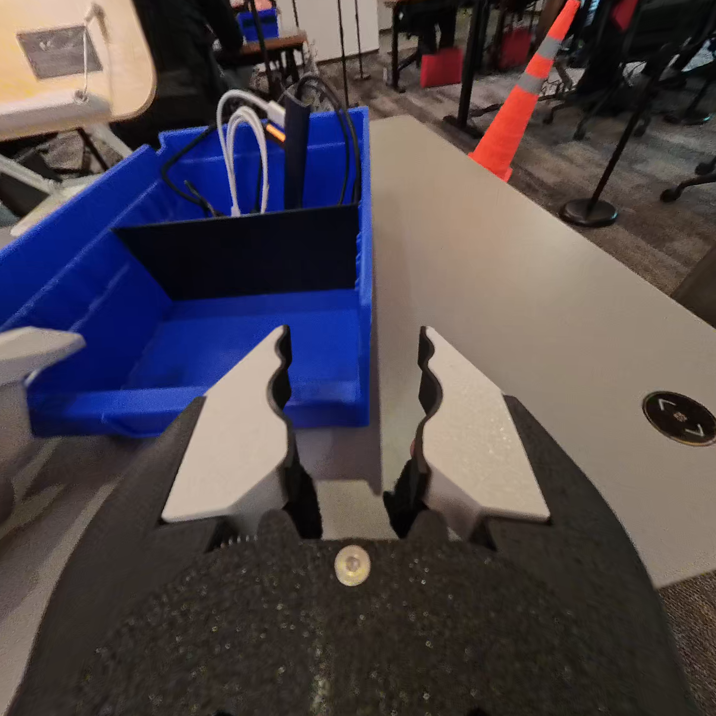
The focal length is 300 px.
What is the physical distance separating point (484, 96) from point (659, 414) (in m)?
4.019

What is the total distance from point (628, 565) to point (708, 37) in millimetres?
3181

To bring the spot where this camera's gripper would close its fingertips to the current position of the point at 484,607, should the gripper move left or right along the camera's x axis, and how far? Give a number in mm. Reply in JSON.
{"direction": "right", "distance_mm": 20}

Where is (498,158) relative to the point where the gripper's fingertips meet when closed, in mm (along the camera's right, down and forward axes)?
(770, -1076, 1490)

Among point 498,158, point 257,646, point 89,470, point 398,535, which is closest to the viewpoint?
point 257,646

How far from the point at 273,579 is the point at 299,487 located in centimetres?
13.1

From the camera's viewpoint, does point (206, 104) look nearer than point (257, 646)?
No

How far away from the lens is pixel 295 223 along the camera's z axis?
0.722ft

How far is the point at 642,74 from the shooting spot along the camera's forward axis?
2452mm

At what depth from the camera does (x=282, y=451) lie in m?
0.074

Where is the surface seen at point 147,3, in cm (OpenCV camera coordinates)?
(-80.1, -134.8, 114.3)

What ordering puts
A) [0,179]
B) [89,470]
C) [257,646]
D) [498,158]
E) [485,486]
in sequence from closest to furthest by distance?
[257,646], [485,486], [89,470], [0,179], [498,158]

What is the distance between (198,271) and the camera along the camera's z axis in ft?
0.846

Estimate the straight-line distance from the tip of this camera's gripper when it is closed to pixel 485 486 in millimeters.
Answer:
101

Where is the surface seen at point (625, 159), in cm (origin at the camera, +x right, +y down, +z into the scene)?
(163.5, -121.2, 183.3)

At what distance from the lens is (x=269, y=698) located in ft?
0.122

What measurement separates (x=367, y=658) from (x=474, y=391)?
0.070 meters

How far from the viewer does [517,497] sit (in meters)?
0.063

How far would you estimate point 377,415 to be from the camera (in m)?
0.197

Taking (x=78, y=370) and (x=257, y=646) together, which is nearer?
(x=257, y=646)

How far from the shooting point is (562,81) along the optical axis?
2.834 meters

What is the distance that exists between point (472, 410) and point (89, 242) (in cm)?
28.2

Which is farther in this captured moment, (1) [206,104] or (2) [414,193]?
(1) [206,104]

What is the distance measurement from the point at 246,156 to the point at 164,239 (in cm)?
14.4

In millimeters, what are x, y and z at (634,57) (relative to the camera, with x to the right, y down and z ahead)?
(1615, -1759, 1757)

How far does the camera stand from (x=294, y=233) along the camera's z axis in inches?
8.91

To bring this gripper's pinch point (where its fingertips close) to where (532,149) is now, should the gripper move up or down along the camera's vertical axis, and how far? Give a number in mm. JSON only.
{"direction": "up", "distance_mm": 1416}
